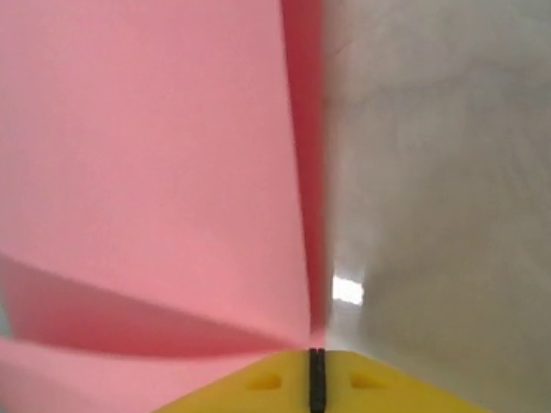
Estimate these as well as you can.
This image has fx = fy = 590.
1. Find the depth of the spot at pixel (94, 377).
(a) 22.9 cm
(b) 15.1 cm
(b) 15.1 cm
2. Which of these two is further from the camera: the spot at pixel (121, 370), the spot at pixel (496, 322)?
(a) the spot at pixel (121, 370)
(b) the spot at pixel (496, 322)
(a) the spot at pixel (121, 370)
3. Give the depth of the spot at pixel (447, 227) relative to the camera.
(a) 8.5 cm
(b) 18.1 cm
(a) 8.5 cm
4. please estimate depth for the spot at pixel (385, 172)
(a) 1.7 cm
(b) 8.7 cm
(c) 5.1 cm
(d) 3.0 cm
(b) 8.7 cm
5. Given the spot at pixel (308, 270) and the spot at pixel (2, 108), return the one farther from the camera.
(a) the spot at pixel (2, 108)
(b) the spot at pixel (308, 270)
(a) the spot at pixel (2, 108)
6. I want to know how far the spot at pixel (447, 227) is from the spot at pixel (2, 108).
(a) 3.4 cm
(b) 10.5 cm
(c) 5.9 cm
(b) 10.5 cm
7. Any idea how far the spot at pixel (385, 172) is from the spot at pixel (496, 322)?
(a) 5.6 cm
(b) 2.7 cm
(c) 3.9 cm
(b) 2.7 cm
